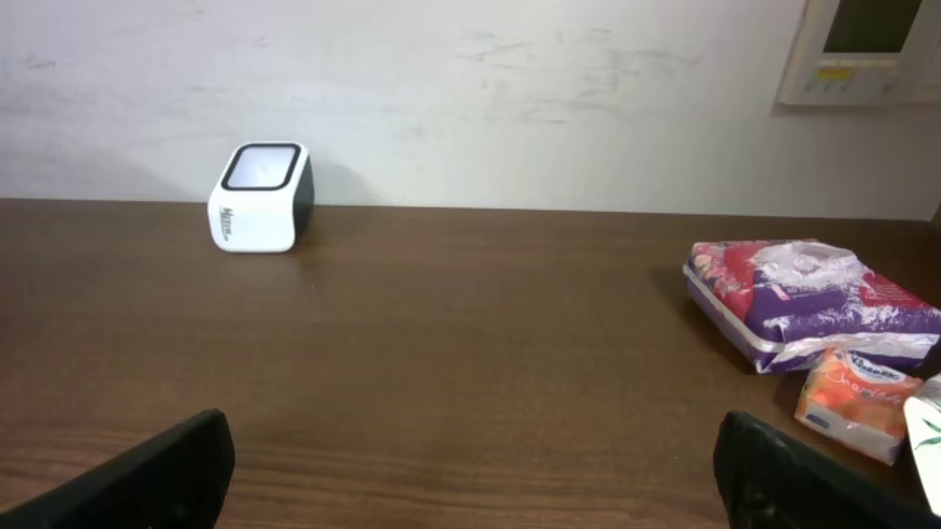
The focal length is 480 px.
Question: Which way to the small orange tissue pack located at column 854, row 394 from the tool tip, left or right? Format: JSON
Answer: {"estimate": "right"}

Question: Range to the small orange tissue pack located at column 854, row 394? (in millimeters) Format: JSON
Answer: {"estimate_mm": 307}

